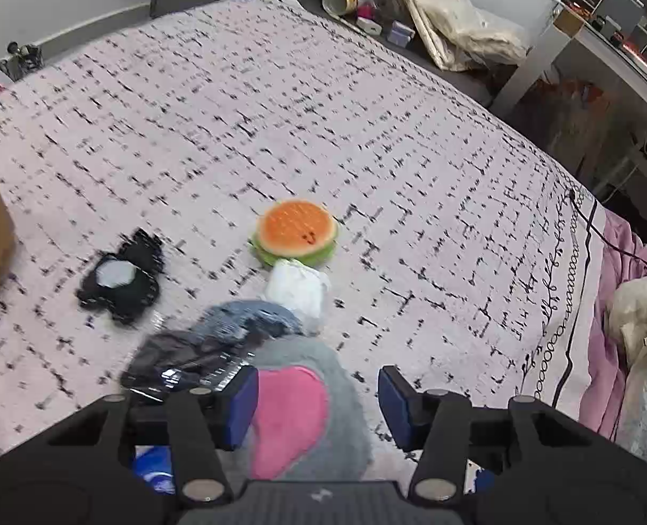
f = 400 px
**Question:** How much larger is the depth of the patterned bed cover @ (270, 112) than that of the spot at pixel (314, 279)?
**Answer:** Approx. 5.6 inches.

**Question:** how far past the spot at pixel (400, 211) is the spot at pixel (631, 201), depth-wise
**Answer:** Approx. 19.2 inches.

**Question:** From the camera's point of view, is the can @ (345, 0) more than 40 inches away?
**Answer:** No.

**Question:** distance from camera to the spot at pixel (515, 13)?
**Answer:** Approx. 30.6 inches.

**Question:** Need the closer of the spot at pixel (492, 8) and the spot at pixel (42, 109) to the camera.
**Answer:** The spot at pixel (42, 109).

**Question:** How far is the spot at pixel (492, 8) located from the can @ (345, 0)?
**Answer:** Approx. 16.2 inches.

